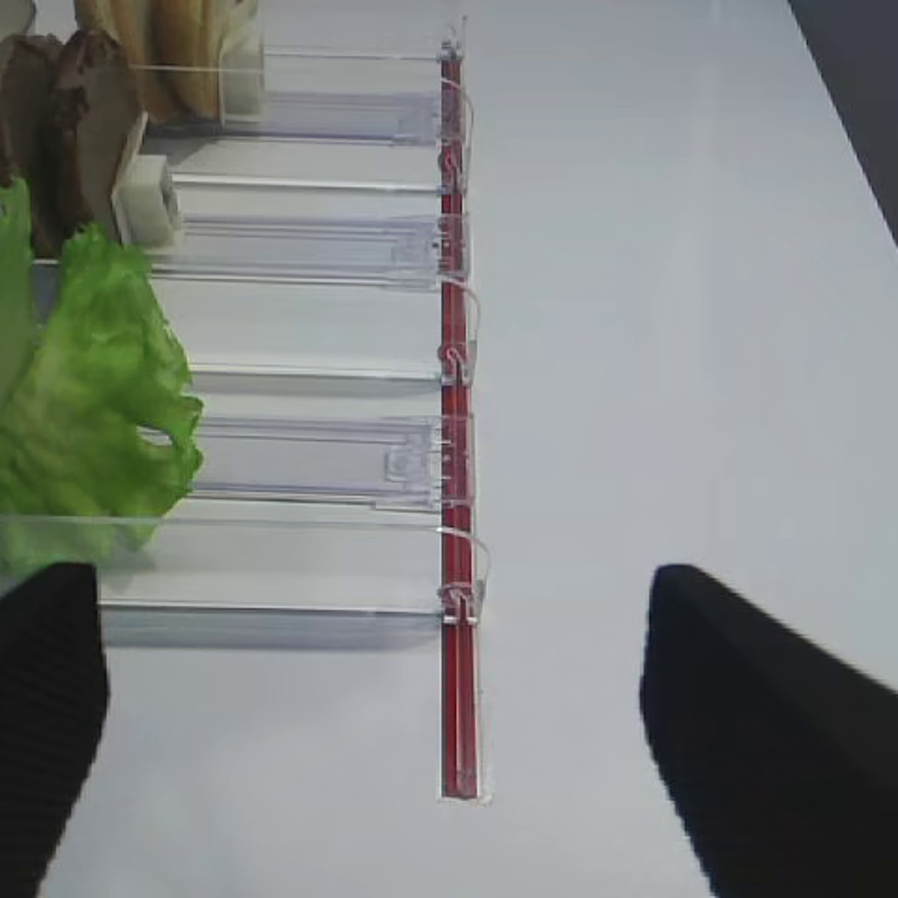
Pulling a string tight with the lettuce @ <42, 401> as the anchor and the red strip @ <461, 564> as the far end, which way does it stretch in the image, right or left? right
To come at the lettuce @ <42, 401> from its side facing away from the gripper, should you approach it from its left or right, in the camera's view? left
